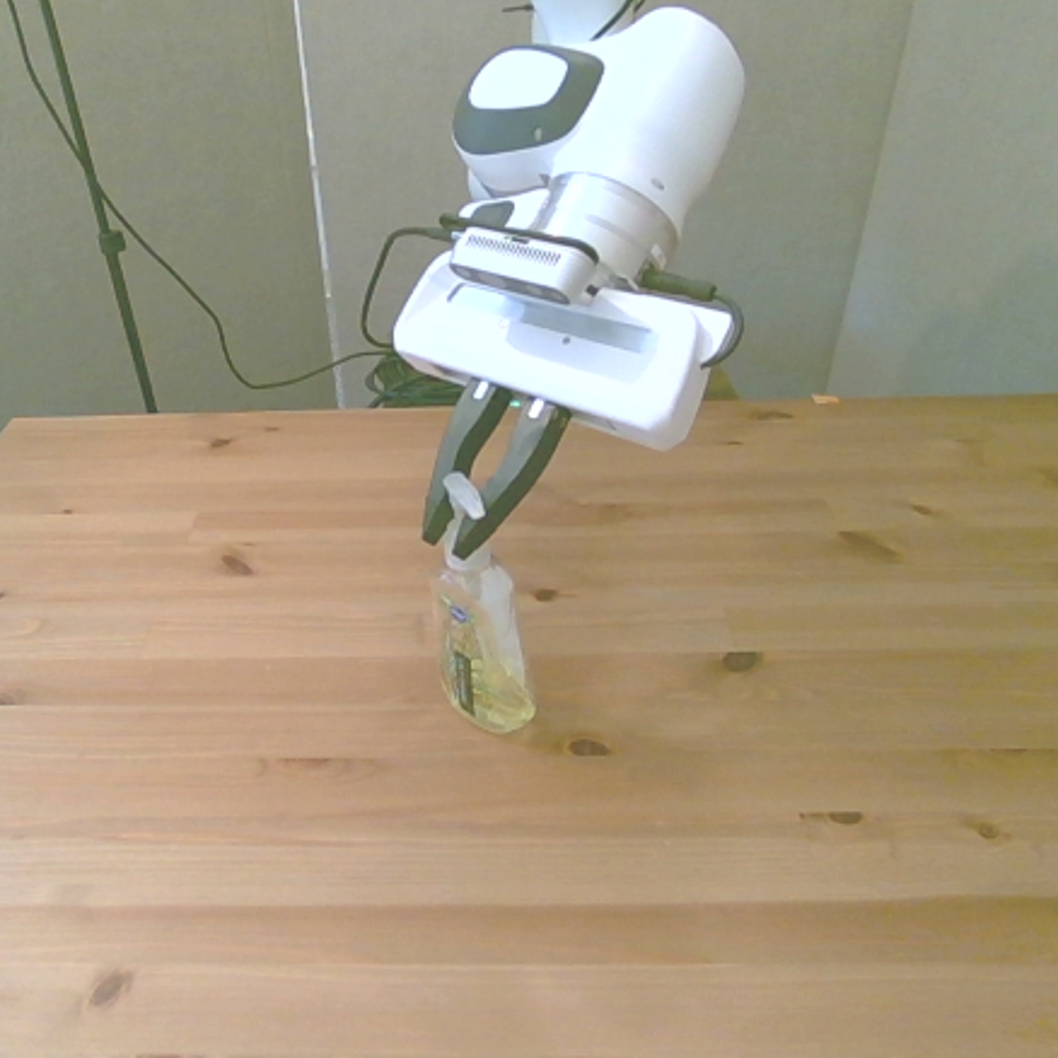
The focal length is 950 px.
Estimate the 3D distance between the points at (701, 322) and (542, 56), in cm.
19.8
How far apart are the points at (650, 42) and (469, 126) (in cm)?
11.7
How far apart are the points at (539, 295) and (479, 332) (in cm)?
4.2
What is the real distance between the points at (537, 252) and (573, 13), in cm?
28.2
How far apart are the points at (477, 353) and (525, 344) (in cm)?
3.1
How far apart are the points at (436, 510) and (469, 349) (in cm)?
10.1
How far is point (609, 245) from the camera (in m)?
0.530
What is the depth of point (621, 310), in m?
0.528
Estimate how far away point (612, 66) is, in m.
0.567
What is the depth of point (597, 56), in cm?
57.9
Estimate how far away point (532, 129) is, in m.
0.568
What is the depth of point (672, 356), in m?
0.502
